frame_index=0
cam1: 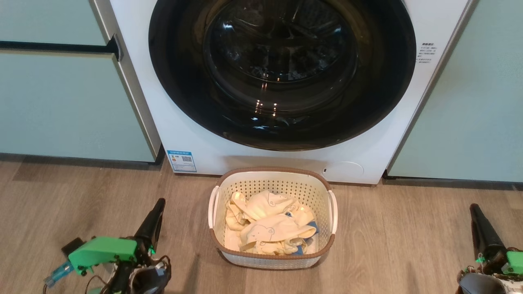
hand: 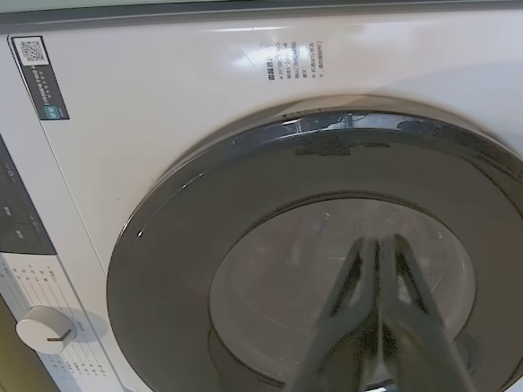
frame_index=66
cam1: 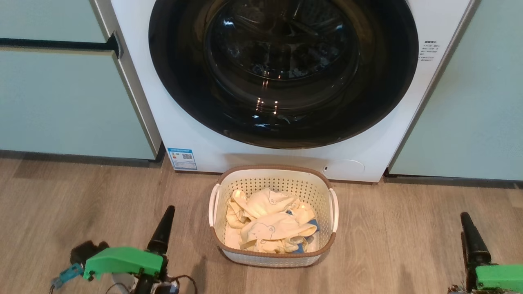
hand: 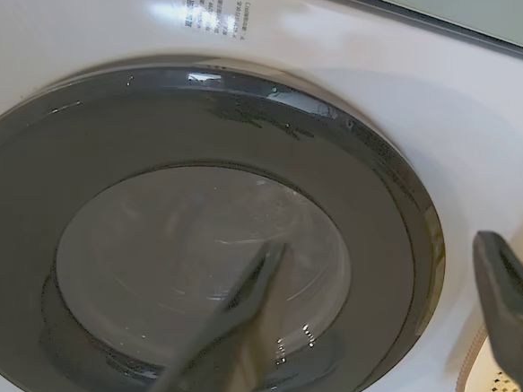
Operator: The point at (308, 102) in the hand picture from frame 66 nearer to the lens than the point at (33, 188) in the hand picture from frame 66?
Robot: yes
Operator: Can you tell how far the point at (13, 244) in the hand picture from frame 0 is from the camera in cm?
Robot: The point at (13, 244) in the hand picture from frame 0 sits about 48.0 cm away.
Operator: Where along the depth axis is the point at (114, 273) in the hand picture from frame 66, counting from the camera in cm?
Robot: The depth is 52.5 cm.
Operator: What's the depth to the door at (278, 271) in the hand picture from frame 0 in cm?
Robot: It's roughly 49.6 cm from the lens.
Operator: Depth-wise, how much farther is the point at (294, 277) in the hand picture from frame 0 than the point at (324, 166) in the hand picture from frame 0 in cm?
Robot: Around 13.1 cm deeper.
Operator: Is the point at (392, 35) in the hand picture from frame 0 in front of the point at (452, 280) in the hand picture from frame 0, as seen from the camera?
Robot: yes
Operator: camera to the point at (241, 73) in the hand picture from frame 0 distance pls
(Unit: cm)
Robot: Maybe 37.6 cm.
